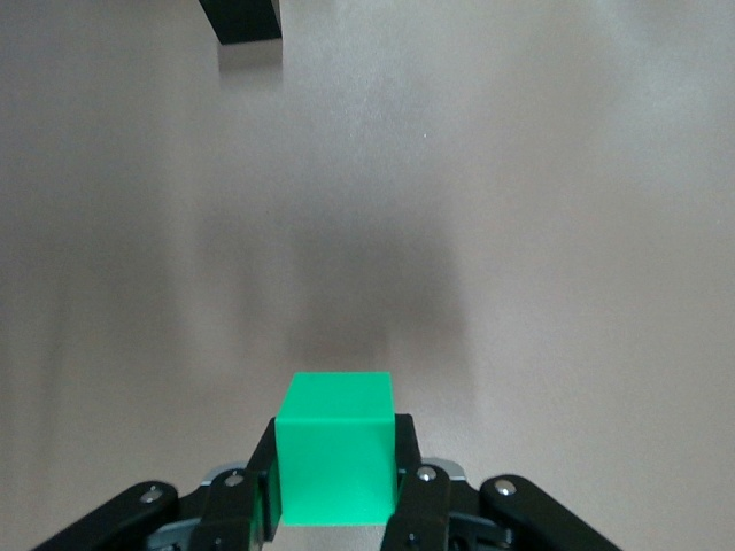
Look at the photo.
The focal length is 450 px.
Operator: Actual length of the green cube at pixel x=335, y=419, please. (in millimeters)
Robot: 48 millimetres
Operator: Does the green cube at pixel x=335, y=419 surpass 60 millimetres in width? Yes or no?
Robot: no
